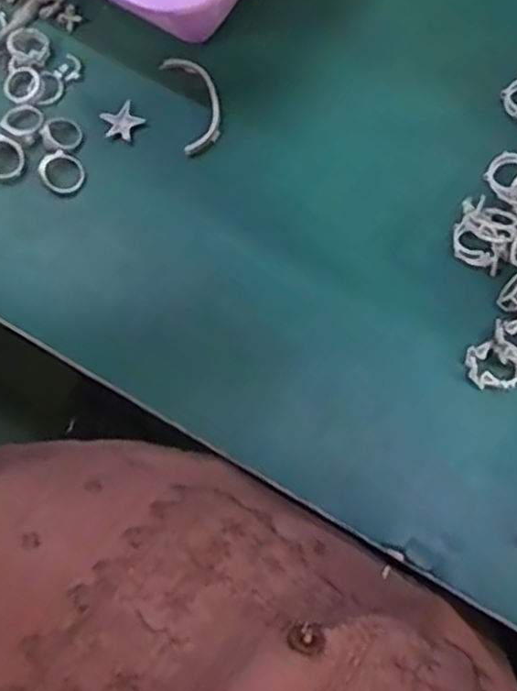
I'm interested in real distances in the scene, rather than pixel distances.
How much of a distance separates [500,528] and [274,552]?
14.1 cm

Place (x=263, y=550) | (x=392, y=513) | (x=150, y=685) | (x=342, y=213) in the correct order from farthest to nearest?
(x=342, y=213)
(x=392, y=513)
(x=263, y=550)
(x=150, y=685)

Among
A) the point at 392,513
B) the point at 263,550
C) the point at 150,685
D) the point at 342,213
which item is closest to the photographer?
the point at 150,685

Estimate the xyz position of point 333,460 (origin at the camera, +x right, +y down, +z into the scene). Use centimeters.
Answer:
(4.0, 6.0, 39.0)

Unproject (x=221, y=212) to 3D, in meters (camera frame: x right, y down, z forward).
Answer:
(-0.022, -0.079, 0.428)

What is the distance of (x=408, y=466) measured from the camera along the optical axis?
1.252ft

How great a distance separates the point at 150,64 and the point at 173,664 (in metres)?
0.341

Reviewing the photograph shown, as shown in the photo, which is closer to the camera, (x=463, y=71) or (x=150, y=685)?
(x=150, y=685)

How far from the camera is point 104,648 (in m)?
0.229

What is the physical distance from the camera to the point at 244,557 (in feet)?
0.904

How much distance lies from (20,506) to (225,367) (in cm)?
17.7

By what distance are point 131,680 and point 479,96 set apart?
36.2cm

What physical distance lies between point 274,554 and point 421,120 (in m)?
0.273

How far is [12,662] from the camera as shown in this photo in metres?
0.217

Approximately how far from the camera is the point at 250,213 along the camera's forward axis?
0.427 metres

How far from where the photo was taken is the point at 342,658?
0.249 metres

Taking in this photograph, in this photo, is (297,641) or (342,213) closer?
(297,641)

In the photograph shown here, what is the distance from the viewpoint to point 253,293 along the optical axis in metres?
0.423

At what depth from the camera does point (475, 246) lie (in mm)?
393

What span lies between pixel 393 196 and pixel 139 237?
0.493ft

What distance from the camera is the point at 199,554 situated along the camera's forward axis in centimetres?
26.7

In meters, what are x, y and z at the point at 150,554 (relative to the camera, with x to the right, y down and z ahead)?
(-0.036, 0.070, 0.258)

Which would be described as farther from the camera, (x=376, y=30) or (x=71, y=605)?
(x=376, y=30)
